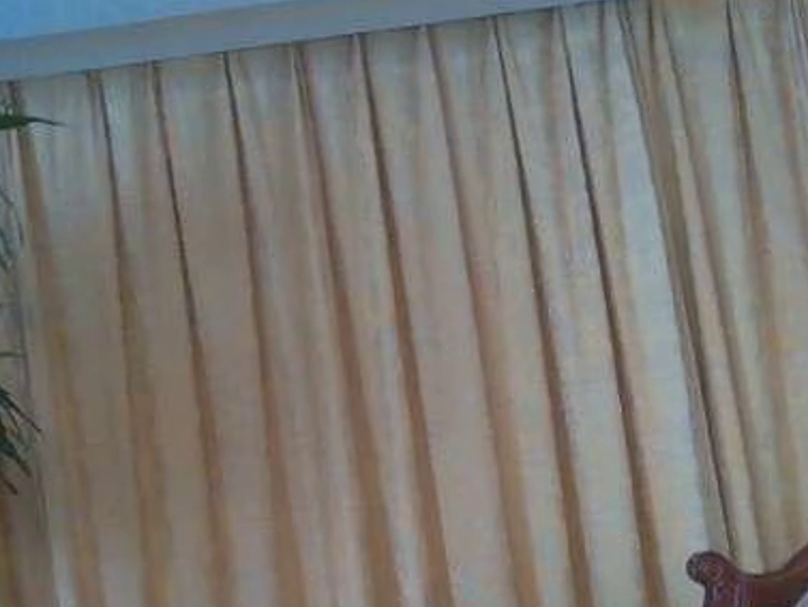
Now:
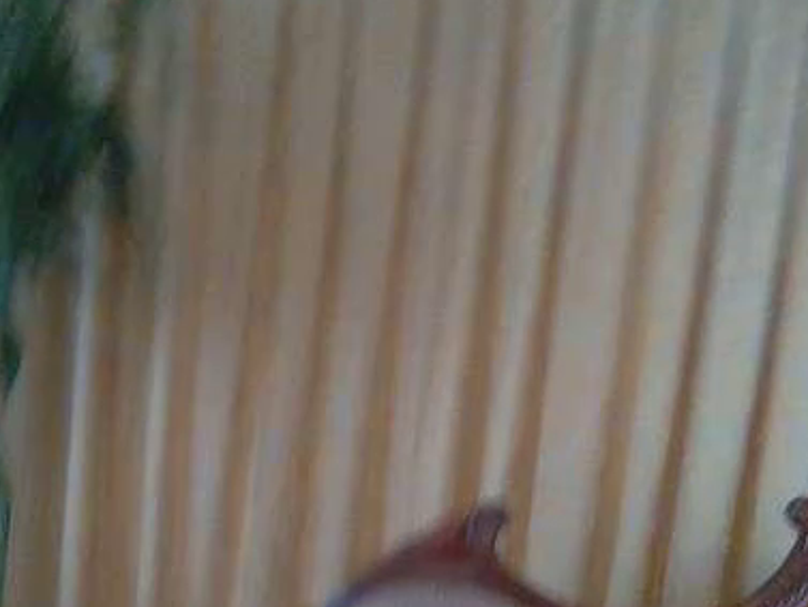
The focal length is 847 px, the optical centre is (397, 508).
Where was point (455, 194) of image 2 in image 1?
[311, 362]
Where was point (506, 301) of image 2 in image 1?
[383, 445]
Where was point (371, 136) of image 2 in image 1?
[221, 328]
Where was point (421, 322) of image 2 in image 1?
[308, 484]
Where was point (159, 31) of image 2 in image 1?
[1, 280]
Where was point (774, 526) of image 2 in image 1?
[683, 588]
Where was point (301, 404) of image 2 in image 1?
[212, 589]
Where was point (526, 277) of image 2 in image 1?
[395, 420]
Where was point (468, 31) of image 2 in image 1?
[286, 221]
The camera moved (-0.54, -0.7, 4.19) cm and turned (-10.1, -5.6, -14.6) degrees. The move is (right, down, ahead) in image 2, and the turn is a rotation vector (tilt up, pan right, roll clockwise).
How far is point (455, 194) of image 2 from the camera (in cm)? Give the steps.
Match in image 1: (311, 362)
Lens distortion: small
With the camera's turn undone = (311, 362) rotated by (10.1, 5.6, 14.6) degrees = (452, 197)
Disparity in x = 452 - 455 = -3 px, too small to triangulate
Depth by eye: about 195.3 cm
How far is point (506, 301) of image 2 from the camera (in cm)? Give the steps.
Match in image 1: (383, 445)
Lens distortion: small
With the camera's turn undone = (383, 445) rotated by (10.1, 5.6, 14.6) degrees = (502, 301)
Disparity in x = 502 - 506 = -4 px, too small to triangulate
Depth by eye: about 197.1 cm
